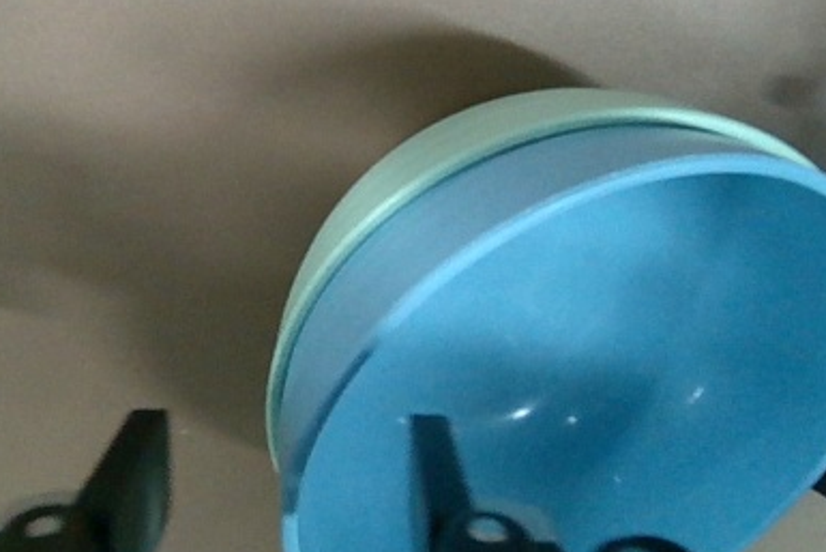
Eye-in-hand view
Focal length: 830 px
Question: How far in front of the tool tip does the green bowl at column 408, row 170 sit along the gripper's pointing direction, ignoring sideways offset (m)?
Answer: approx. 0.006m

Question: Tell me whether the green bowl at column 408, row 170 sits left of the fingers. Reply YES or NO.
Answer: NO

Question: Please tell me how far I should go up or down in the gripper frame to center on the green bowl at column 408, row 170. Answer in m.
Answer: up 0.062m

